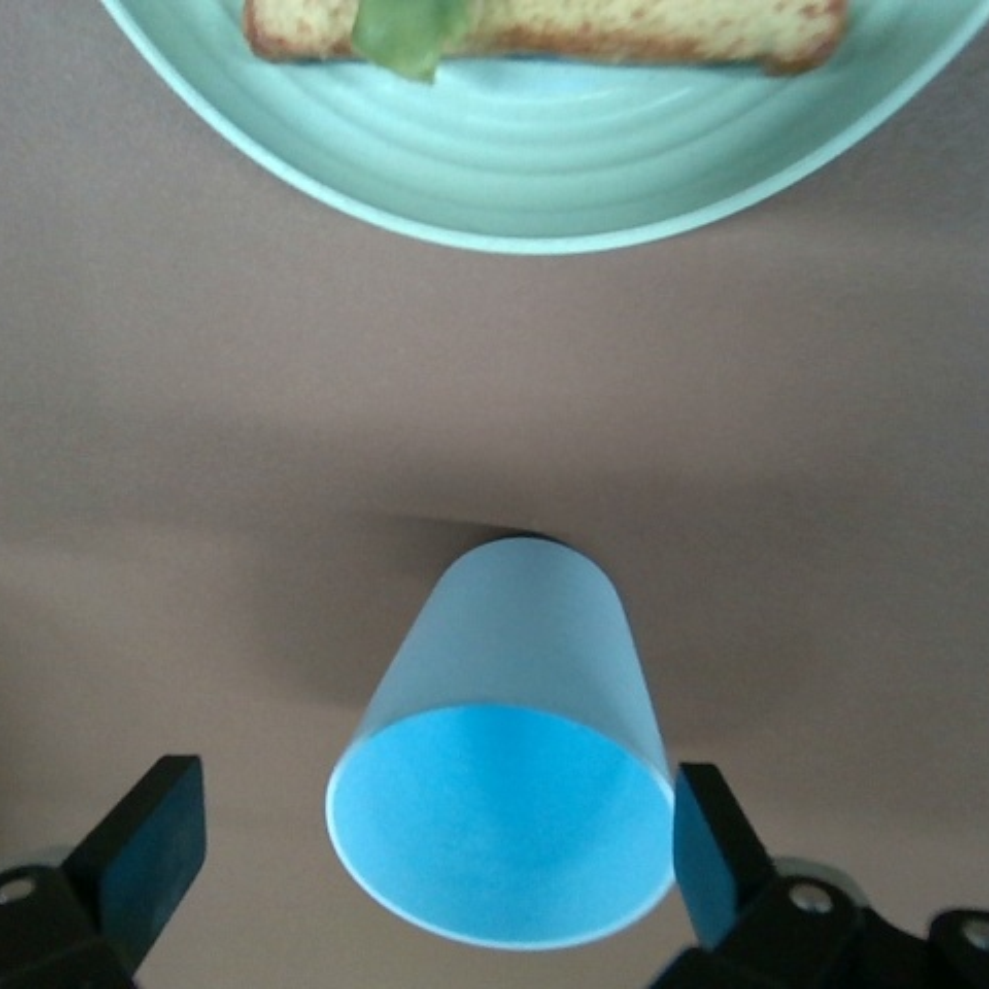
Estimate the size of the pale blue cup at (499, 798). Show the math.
Real size ≈ 10.1 cm
Opposite edges: (499, 540), (499, 946)
Apparent size = 946 - 540 = 406 px
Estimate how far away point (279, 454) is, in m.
0.23
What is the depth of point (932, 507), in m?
0.21
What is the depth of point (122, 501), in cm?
23.9
